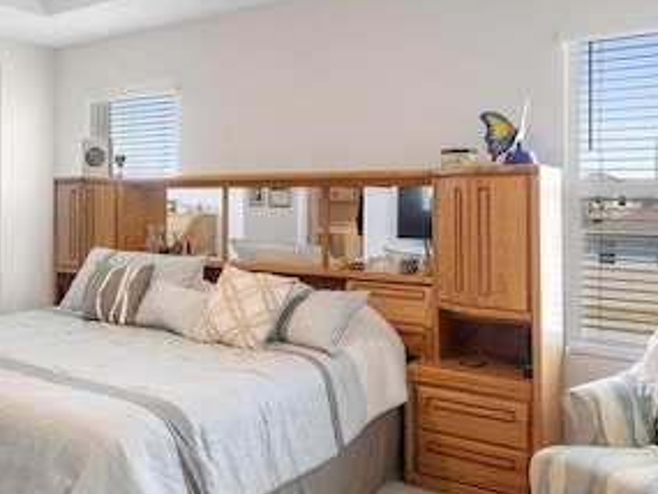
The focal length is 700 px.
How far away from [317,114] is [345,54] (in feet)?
1.27

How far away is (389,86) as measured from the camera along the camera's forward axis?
4010 mm

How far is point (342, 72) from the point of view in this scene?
4147 mm

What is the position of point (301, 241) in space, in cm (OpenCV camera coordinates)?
(-18, -4, 410)

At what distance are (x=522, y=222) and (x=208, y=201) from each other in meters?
2.02

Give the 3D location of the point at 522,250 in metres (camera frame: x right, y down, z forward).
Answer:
(0.83, 0.01, 3.29)

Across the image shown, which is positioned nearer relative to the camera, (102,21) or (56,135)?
(102,21)

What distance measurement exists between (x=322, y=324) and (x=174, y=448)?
1.20m

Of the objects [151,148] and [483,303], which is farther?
[151,148]

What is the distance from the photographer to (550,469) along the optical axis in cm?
275

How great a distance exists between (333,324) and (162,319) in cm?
92

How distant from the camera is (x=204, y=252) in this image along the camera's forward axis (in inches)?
177

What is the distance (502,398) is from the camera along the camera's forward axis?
11.0 ft

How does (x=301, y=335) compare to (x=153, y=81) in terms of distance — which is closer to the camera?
(x=301, y=335)

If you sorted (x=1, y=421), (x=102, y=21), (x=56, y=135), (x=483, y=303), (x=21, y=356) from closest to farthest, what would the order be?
1. (x=1, y=421)
2. (x=21, y=356)
3. (x=483, y=303)
4. (x=102, y=21)
5. (x=56, y=135)

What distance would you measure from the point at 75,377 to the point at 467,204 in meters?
1.93

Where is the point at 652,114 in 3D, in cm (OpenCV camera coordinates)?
(145, -62, 346)

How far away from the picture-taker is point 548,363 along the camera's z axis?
11.1 ft

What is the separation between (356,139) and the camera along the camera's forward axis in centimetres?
412

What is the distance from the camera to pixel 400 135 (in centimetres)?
398

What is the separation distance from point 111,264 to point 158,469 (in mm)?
2204

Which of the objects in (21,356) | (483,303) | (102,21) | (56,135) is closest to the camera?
(21,356)

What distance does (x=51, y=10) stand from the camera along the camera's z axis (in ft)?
14.4
